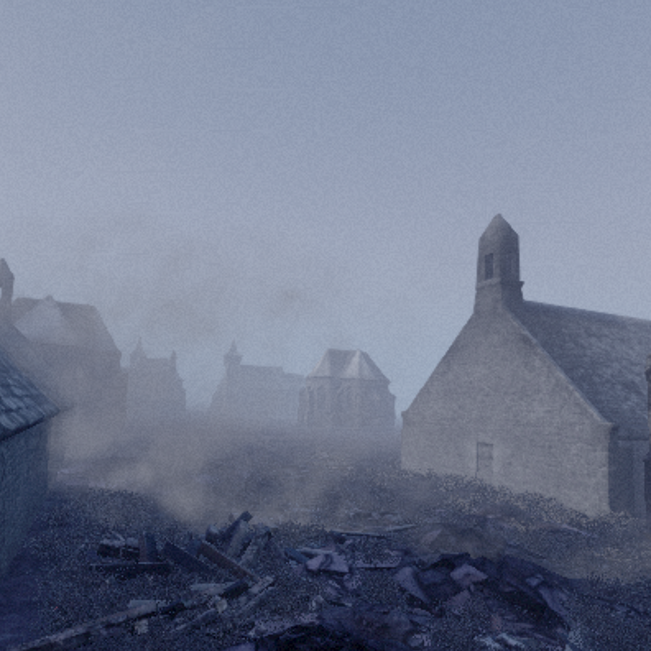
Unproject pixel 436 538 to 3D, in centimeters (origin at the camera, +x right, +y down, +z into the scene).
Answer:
(259, 501, 1212)

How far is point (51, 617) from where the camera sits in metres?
7.42

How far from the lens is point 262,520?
13188 millimetres

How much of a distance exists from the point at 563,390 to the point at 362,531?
1113 centimetres

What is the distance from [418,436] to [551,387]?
32.3 feet

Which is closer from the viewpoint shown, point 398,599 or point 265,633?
point 265,633

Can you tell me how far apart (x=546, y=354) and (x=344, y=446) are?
87.3 feet

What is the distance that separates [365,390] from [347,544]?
65.8 m

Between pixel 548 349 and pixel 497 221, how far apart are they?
23.3ft

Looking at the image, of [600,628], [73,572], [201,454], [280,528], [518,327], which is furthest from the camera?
[201,454]

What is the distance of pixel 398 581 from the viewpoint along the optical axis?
9.02 m

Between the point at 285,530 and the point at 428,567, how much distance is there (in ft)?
13.6

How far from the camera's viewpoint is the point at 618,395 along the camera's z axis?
21.3 m

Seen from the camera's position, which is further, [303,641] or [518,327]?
[518,327]

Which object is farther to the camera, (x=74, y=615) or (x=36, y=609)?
(x=36, y=609)

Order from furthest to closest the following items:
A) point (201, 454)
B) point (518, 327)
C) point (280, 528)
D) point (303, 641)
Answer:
point (201, 454) → point (518, 327) → point (280, 528) → point (303, 641)

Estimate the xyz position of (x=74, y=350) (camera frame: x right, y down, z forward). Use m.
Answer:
(-22.39, 2.42, 46.81)

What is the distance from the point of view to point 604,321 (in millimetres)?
27803

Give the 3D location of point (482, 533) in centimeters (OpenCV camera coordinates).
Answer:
(360, 480, 1191)

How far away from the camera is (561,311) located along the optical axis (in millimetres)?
26929

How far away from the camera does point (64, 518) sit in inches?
524

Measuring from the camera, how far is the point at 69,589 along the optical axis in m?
8.43

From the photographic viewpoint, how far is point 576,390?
20009 millimetres
